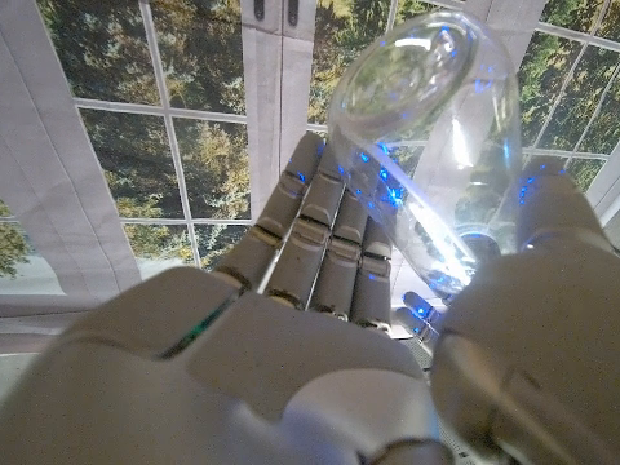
Operator: Need to know if the spot at (514, 18) is further from the camera than the spot at (333, 384).
Robot: Yes
Operator: Please tell me the depth of the spot at (184, 235) as seen from the camera. Answer in m. Answer in a sentence.
Robot: The distance between the camera and the spot at (184, 235) comes out to 0.637 m.
Operator: How far is the spot at (333, 384) to the spot at (173, 293) in m? Use a full sentence.
Robot: The actual distance between the spot at (333, 384) and the spot at (173, 293) is close to 0.043 m.
Operator: 0.12 m — is the spot at (173, 293) closer than that to the camera?
Robot: Yes
Operator: From this vantage point, how far off is the spot at (208, 160) in m? Use a full sentence.
Robot: Looking through the camera, the spot at (208, 160) is about 0.546 m away.
Operator: Could you estimate how far the spot at (563, 125) is from the camera in m? Use a full sentence.
Robot: The camera is separated from the spot at (563, 125) by 0.572 m.
Operator: How far from the camera would you say the spot at (27, 180) is in m? Tell me briefly.
Robot: The spot at (27, 180) sits 0.539 m from the camera.
